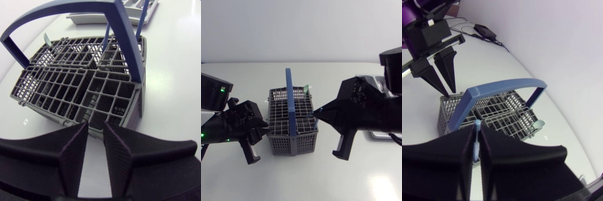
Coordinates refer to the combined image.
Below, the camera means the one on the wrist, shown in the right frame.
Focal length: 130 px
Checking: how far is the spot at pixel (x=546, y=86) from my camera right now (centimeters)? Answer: The spot at pixel (x=546, y=86) sits about 29.0 centimeters away.
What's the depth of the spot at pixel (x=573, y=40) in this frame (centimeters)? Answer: Estimated at 58.6 centimeters.
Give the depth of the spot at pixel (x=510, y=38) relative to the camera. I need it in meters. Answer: The depth is 0.950 meters.
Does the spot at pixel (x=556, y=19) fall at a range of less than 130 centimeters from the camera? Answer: yes
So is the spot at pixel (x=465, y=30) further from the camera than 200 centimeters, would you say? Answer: no
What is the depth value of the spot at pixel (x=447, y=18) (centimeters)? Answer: 100.7 centimeters.
